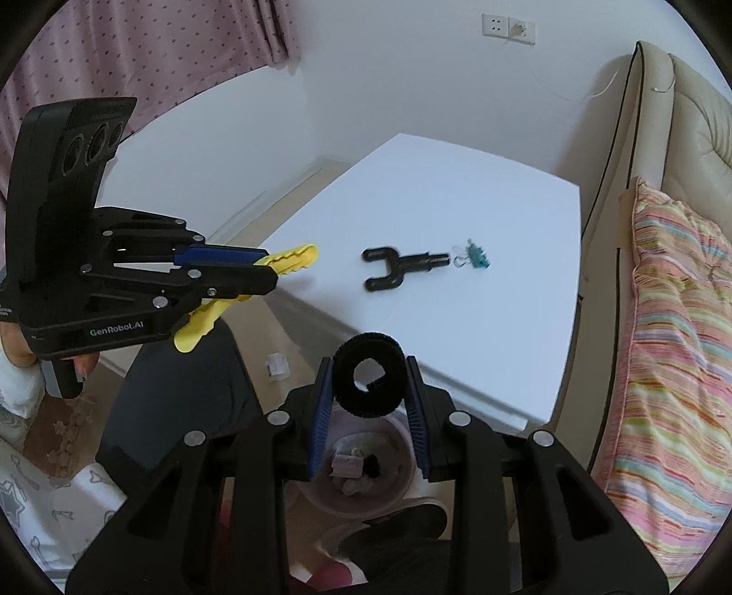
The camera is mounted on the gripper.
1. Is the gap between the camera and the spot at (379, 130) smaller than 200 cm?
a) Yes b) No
a
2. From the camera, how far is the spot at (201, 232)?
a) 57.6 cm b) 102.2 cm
b
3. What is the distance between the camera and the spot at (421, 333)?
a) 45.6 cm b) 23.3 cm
b
